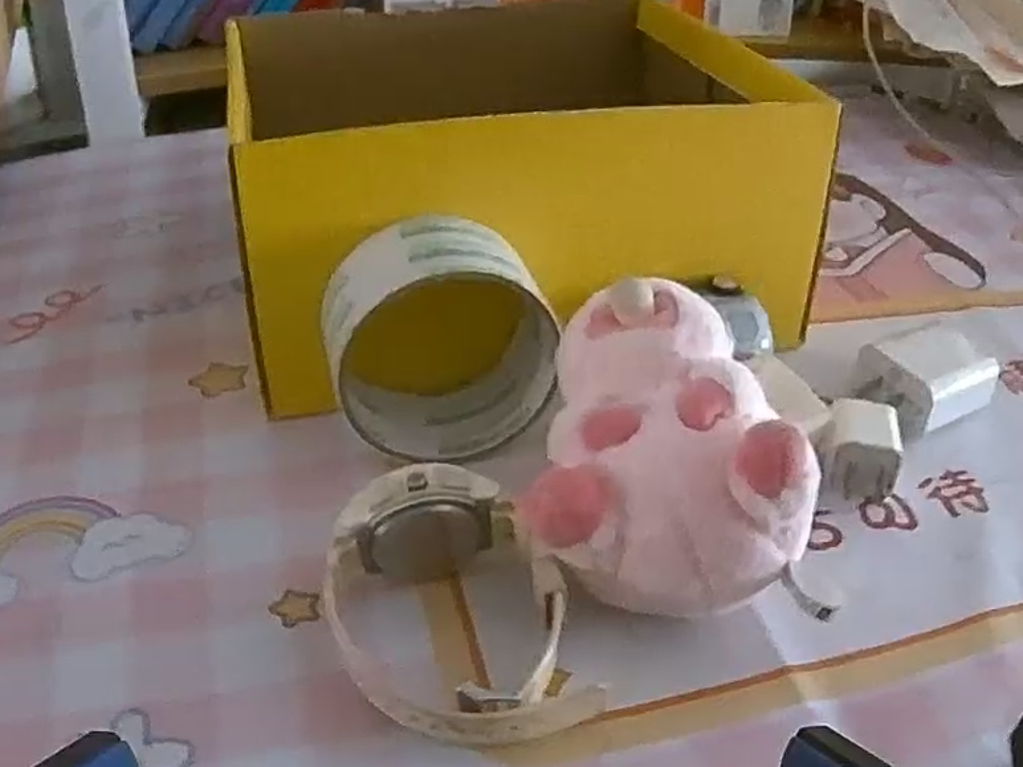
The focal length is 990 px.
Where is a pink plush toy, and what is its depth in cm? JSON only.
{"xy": [676, 490], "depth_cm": 27.1}
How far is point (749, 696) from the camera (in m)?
0.286
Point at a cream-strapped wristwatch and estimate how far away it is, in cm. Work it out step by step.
Pixel: (419, 521)
Edges: (398, 471), (499, 744)
Size in the image = √((499 - 398)² + (744 - 471)²) = 291 px
Actual size ≈ 8.5 cm
Depth = focal length × actual size / size in the image = 990 × 8.5 / 291 = 28.9 cm
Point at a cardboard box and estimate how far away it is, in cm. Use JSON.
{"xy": [603, 133], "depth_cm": 34.1}
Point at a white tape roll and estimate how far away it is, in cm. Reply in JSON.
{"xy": [419, 252], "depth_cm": 32.7}
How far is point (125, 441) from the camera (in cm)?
38.5
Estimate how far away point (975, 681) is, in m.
0.285
